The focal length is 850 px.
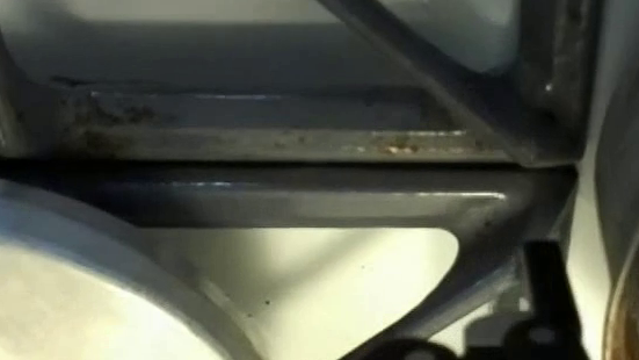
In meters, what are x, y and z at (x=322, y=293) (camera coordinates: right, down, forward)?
(0.002, 0.037, 0.278)

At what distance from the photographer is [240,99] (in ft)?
0.708

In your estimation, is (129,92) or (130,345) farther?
(129,92)

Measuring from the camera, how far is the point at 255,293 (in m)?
0.278

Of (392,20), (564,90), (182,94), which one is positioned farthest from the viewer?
(182,94)

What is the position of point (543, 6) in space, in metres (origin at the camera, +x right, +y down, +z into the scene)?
(0.052, -0.040, 0.192)

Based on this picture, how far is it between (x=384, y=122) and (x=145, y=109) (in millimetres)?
58

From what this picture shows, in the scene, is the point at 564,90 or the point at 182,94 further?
the point at 182,94

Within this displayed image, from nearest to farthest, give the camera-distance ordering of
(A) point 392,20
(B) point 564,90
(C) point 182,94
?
(A) point 392,20 < (B) point 564,90 < (C) point 182,94

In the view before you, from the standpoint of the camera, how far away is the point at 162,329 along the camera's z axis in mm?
195

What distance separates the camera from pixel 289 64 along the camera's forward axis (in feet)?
0.745

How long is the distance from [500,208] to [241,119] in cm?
6.8

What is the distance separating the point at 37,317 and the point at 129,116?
0.052m

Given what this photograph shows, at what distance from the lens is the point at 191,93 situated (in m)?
0.218

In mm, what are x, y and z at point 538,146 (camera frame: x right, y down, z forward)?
(50, -8, 190)

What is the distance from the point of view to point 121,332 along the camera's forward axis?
19.5 centimetres

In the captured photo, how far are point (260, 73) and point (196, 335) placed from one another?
72 mm

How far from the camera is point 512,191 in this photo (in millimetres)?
212

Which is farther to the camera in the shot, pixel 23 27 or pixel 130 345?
pixel 23 27

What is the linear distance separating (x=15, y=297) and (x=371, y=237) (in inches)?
4.25

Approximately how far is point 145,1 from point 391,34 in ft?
0.259

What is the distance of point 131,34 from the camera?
9.10 inches

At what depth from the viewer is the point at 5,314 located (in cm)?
19.5
